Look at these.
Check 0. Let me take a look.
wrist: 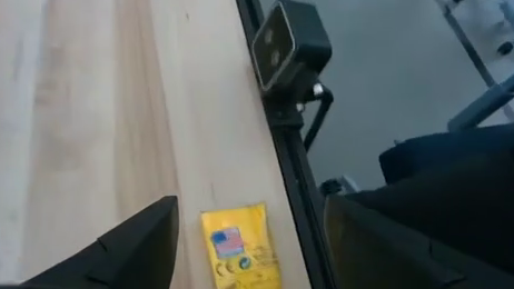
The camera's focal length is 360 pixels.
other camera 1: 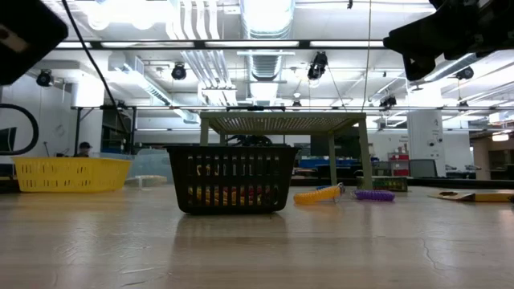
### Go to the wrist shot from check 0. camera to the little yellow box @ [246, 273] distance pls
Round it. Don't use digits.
seventeen centimetres

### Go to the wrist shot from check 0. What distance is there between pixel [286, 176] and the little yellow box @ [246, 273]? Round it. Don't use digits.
seven centimetres

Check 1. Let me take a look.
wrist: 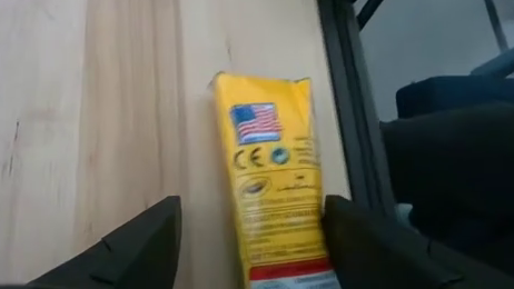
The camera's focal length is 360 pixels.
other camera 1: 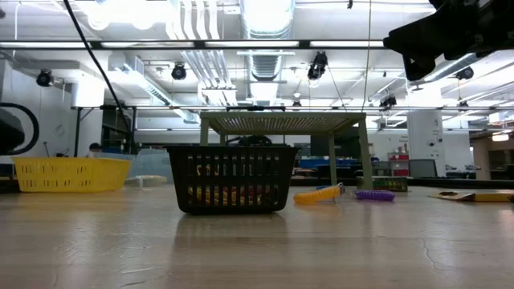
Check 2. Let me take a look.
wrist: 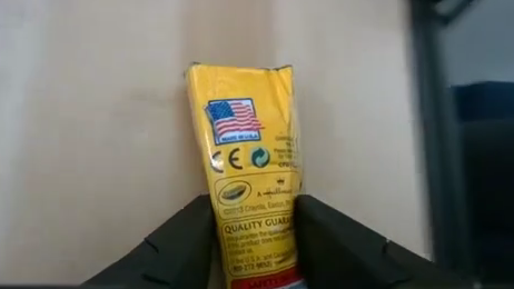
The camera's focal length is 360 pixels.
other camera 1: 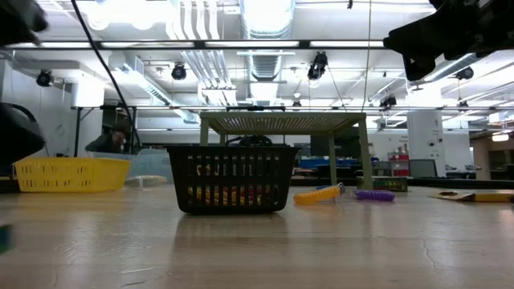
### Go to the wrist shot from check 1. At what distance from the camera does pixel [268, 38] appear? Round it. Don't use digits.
fourteen centimetres

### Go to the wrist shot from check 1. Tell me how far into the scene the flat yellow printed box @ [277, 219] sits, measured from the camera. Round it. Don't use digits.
ten centimetres

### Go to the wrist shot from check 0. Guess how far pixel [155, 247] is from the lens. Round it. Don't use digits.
eight centimetres

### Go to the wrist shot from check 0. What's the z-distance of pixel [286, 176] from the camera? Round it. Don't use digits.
twenty-two centimetres

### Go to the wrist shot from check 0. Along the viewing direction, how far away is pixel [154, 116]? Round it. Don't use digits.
twenty-one centimetres

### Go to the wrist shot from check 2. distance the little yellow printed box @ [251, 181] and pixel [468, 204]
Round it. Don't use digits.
nine centimetres

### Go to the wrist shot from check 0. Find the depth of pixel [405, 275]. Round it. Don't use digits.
seven centimetres

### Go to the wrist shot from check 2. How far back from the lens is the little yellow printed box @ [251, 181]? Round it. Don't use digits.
ten centimetres

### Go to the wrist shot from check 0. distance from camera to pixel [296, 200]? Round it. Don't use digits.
twenty-two centimetres

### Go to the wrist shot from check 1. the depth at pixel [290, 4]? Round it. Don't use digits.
fifteen centimetres

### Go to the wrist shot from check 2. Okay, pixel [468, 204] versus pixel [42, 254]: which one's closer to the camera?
pixel [42, 254]

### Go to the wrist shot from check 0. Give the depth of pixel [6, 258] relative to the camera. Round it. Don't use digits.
fifteen centimetres

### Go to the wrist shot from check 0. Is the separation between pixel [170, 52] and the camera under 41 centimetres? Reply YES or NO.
YES

